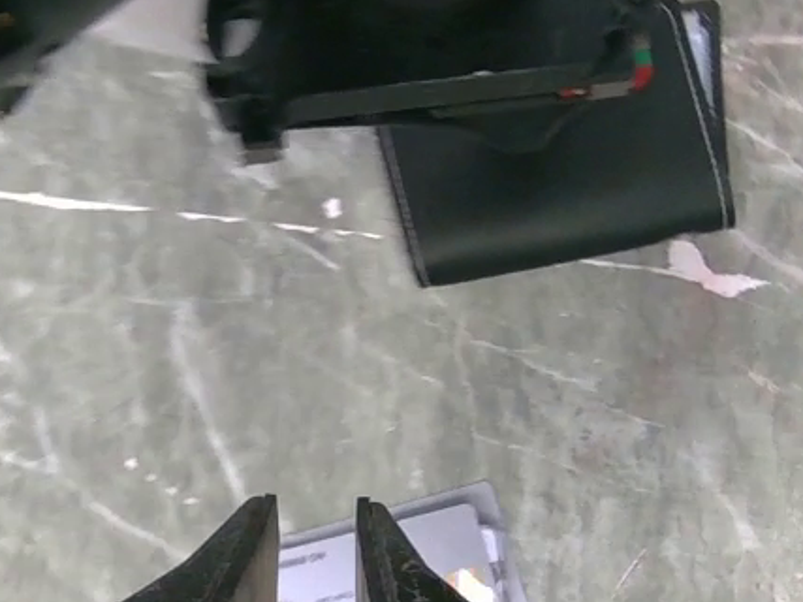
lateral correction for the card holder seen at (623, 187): Right
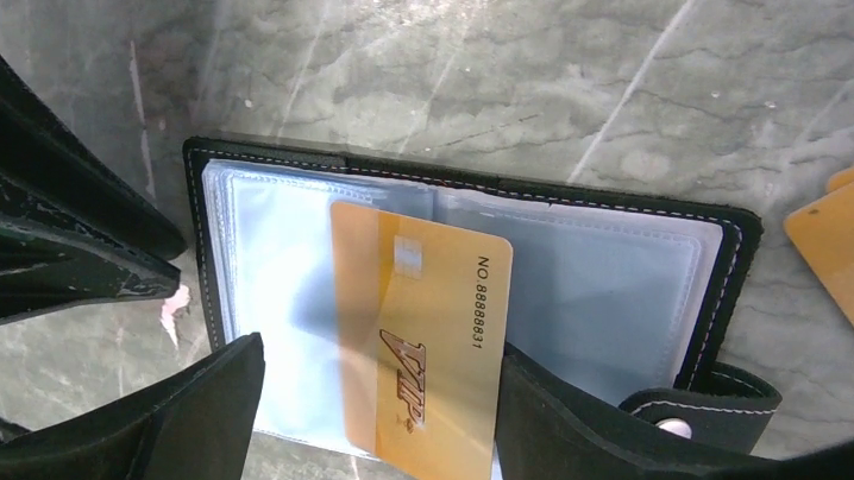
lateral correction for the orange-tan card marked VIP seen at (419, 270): Right
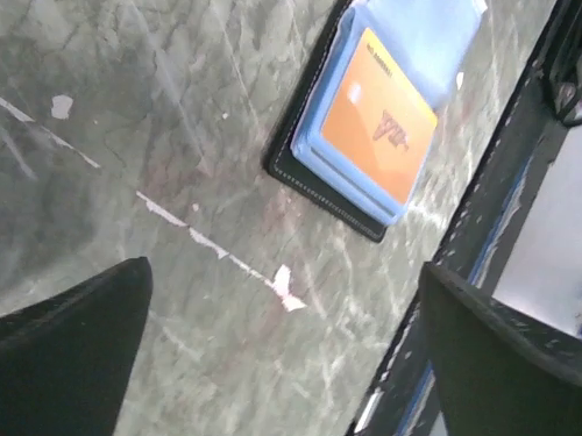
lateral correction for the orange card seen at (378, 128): Right
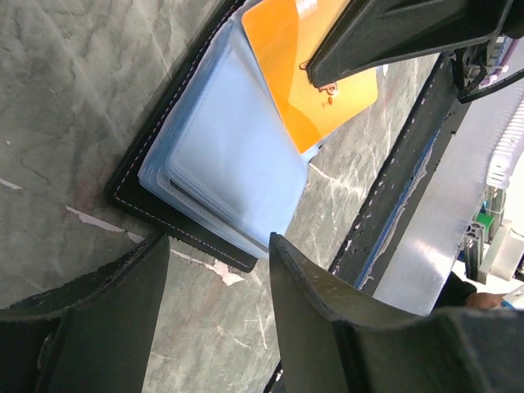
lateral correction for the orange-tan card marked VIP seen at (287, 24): Right
